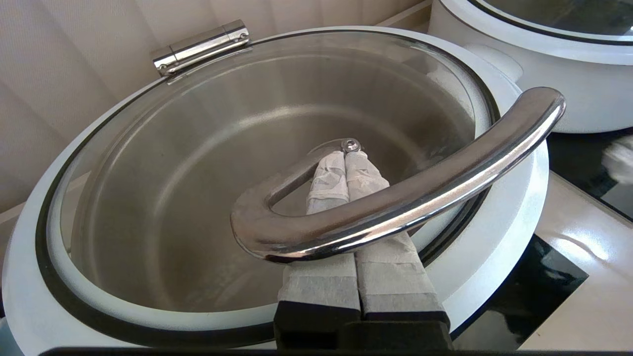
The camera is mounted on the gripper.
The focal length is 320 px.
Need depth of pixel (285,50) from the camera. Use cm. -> 29 cm
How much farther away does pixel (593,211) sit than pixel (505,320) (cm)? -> 6 cm
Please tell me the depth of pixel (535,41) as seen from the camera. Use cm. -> 30 cm
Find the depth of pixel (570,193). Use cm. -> 35 cm
